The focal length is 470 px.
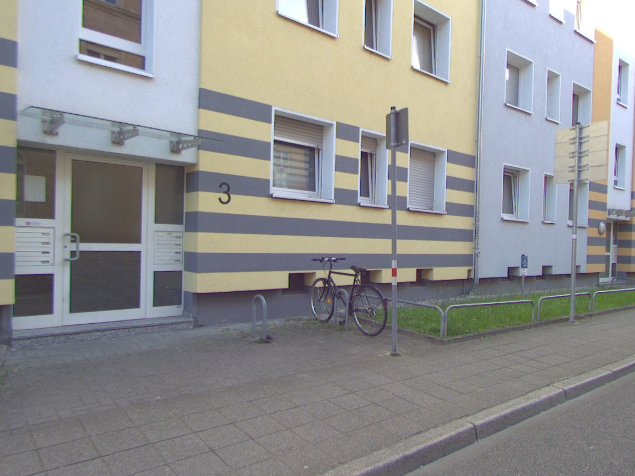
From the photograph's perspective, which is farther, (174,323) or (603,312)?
(603,312)

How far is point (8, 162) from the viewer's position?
17.3 feet

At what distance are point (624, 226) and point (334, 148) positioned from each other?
13.5 metres

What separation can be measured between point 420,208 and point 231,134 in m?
4.32

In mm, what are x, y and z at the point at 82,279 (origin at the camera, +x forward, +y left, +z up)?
(6135, 2994, -511)

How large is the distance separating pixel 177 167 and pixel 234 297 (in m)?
2.02

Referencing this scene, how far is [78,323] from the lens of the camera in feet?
19.9

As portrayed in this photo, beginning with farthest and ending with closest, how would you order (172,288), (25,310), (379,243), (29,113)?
1. (379,243)
2. (172,288)
3. (25,310)
4. (29,113)

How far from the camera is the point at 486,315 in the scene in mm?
7660

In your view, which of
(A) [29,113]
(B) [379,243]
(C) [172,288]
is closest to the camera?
(A) [29,113]

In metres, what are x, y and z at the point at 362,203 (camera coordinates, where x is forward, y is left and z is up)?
(8.49, -0.83, 0.61)

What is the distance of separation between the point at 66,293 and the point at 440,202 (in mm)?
7329

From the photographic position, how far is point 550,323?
7837mm

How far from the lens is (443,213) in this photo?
33.0ft

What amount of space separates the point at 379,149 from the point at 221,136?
3.49 m

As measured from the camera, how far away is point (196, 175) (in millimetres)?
6714

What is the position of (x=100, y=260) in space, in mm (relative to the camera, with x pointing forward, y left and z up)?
(6283, 2831, -287)

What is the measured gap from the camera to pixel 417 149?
32.5 ft

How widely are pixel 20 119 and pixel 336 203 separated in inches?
182

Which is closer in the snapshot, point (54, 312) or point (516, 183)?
point (54, 312)

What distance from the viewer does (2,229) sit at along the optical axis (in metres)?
5.27

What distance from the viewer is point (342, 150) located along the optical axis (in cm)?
823

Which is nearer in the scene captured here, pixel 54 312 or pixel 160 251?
pixel 54 312
